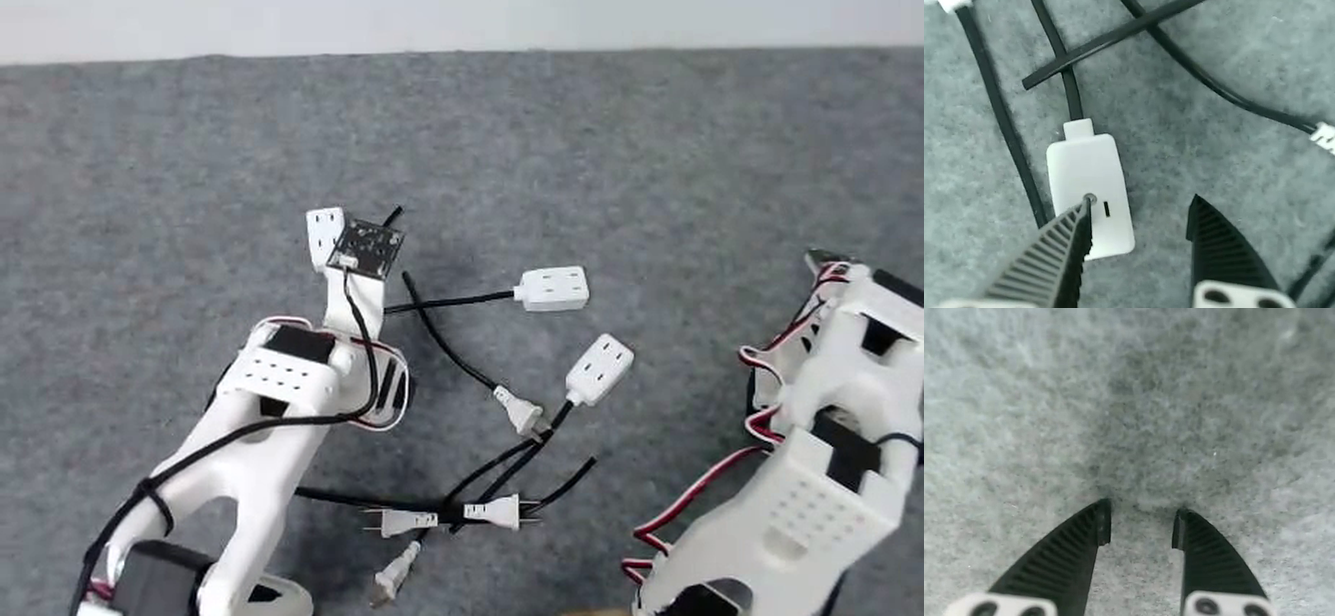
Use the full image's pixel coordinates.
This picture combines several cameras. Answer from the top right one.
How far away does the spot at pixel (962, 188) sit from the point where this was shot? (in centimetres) 14.5 cm.
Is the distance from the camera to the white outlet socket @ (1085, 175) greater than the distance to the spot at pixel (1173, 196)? No.
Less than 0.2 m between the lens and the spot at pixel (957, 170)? Yes.
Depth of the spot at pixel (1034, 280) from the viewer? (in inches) 3.2 in.
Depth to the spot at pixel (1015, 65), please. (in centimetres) 13.4 cm.
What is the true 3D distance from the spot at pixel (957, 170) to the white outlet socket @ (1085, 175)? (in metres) 0.063 m.
